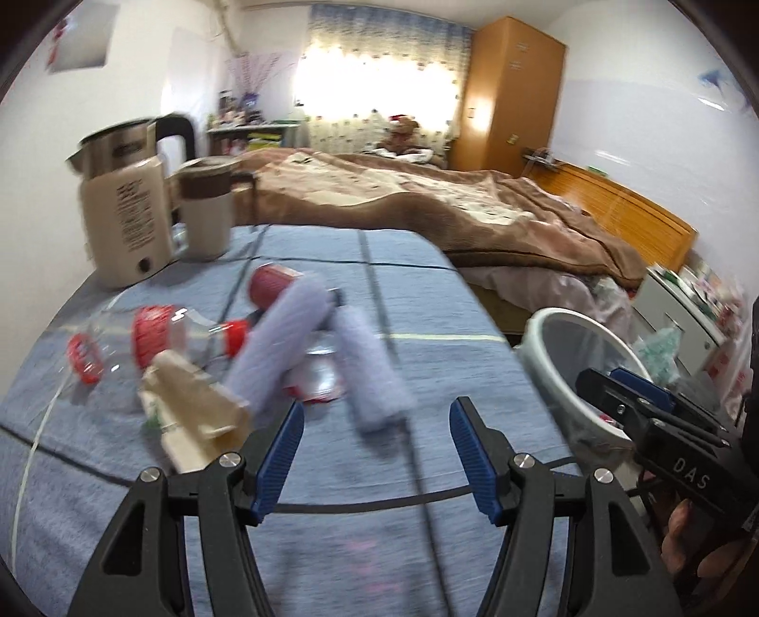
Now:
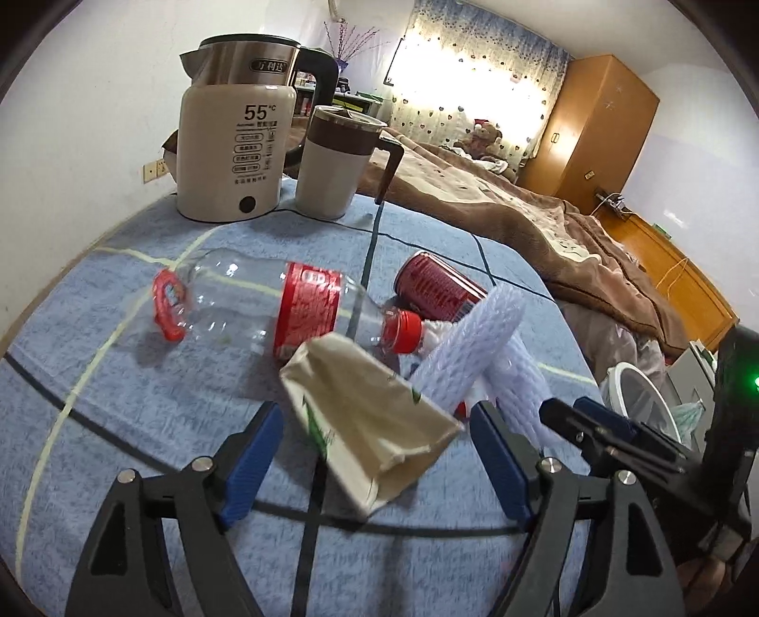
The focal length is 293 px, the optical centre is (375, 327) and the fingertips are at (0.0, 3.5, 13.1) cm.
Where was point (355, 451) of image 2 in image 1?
[195, 437]
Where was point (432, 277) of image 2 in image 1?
[267, 286]
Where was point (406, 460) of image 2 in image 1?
[220, 439]
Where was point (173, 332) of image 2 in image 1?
[90, 377]
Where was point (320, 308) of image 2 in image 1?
[155, 335]
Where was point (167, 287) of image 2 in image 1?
[79, 346]
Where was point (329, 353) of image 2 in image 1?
[161, 366]
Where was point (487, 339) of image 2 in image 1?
[285, 326]
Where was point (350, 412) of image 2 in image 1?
[187, 407]
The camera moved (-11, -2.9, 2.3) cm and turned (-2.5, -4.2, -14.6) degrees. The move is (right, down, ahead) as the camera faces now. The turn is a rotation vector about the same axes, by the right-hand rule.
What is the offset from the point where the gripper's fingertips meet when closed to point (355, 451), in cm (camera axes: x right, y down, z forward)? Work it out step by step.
Same point in image 1: (195, 437)
Lens distortion: too large to triangulate
Depth: about 13.4 cm
Right of the camera: about -1.0 cm
Down from the camera: about 6.1 cm
From the fingertips = (right, down, depth) - fingertips = (-1.0, 6.1, 13.4) - (0.0, 3.5, 13.1) = (-1.0, 2.6, 0.3) cm
Between the fingers? no
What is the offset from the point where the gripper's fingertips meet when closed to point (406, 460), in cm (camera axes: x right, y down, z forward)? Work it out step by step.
Same point in image 1: (220, 439)
Lens distortion: too large to triangulate
Depth: about 13.1 cm
Right of the camera: about 1.5 cm
Down from the camera: about 6.5 cm
From the fingertips = (right, down, depth) - fingertips = (1.5, 6.5, 13.1) - (0.0, 3.5, 13.1) = (1.5, 3.0, 0.0) cm
Between the fingers? no
